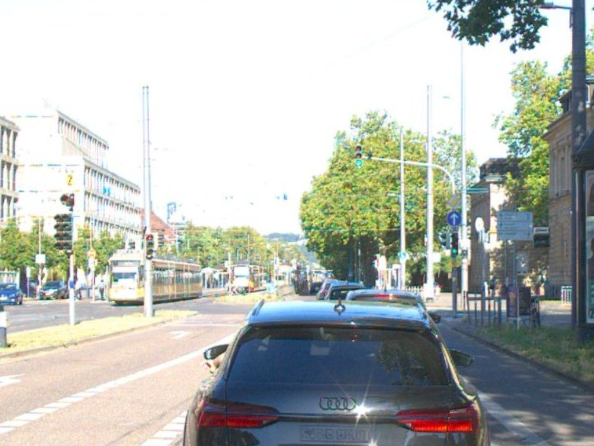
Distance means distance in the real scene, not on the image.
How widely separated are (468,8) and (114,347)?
11.6 m

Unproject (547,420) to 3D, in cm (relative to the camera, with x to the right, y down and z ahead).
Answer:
(300, 225, 1501)

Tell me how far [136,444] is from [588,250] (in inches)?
749

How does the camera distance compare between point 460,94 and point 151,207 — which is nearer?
point 151,207

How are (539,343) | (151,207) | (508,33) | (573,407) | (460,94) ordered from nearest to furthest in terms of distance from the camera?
(573,407) < (508,33) < (539,343) < (151,207) < (460,94)

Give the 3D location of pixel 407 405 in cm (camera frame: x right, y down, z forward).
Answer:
(59, 93, 672)

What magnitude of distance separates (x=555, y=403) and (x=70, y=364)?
32.7ft

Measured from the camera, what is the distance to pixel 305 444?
684 cm

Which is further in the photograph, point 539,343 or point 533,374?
point 539,343

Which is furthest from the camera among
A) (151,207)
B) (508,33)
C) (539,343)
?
(151,207)

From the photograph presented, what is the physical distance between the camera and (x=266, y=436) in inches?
272

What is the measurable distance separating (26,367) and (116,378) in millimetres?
3118

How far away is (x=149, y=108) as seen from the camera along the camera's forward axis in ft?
165

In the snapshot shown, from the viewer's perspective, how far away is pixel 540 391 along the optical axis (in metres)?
19.1

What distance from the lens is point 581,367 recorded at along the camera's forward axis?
21.9 meters

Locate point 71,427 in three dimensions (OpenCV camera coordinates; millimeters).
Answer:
(-2427, 2094, 13639)

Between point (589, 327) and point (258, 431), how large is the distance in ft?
77.1

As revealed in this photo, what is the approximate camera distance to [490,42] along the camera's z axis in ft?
74.7

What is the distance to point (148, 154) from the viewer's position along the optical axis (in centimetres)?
4993

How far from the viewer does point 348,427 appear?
689 cm

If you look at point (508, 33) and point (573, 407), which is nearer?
point (573, 407)

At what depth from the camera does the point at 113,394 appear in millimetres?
17534

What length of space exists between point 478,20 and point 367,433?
1572cm
